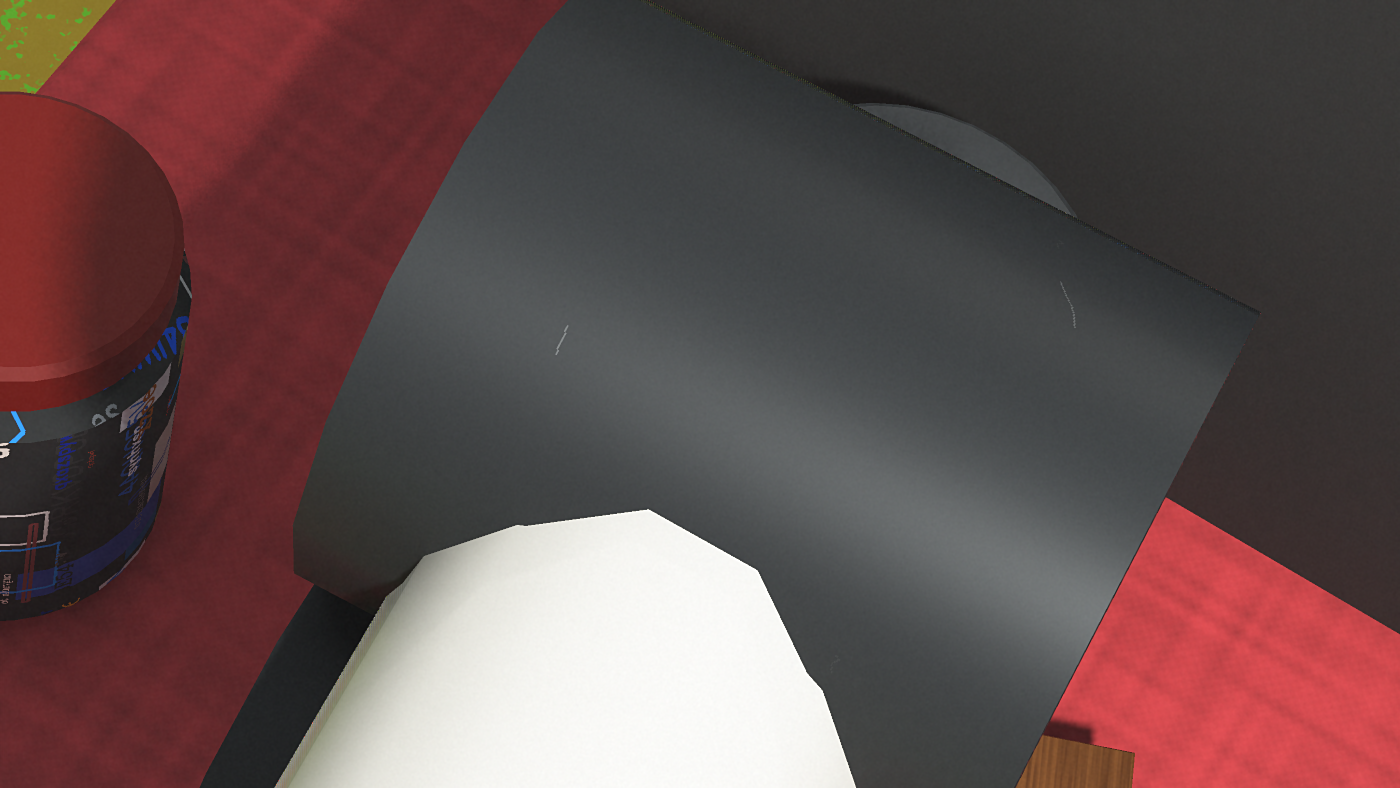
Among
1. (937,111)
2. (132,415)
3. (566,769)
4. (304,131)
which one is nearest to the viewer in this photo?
(566,769)

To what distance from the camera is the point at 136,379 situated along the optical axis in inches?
35.70

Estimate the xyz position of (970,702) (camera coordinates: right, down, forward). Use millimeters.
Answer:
(36, 41, 632)

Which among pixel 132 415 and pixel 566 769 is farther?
pixel 132 415

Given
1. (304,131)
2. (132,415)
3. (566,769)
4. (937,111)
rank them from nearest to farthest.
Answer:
(566,769) → (132,415) → (937,111) → (304,131)

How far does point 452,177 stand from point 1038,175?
299 mm

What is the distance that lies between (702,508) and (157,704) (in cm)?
34.9

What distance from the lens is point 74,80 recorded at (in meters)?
1.036

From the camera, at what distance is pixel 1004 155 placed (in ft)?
3.022

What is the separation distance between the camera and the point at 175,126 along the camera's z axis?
1.035 m

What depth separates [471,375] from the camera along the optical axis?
63.7cm

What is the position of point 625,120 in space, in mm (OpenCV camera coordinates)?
(-10, -37, 646)

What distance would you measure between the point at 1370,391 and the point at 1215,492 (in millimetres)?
63

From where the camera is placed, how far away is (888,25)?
0.959 meters

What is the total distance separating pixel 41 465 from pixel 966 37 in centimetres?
20.3

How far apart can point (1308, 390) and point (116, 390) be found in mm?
247

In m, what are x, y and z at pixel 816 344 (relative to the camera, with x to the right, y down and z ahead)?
(0.016, -0.007, 0.634)

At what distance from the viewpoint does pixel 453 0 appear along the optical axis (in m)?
1.065

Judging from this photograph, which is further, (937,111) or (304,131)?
(304,131)

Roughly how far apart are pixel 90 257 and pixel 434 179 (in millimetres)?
153

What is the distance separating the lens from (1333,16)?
88.8cm

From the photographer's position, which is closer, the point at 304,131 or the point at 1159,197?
the point at 1159,197

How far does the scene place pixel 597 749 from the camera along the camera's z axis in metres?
0.624
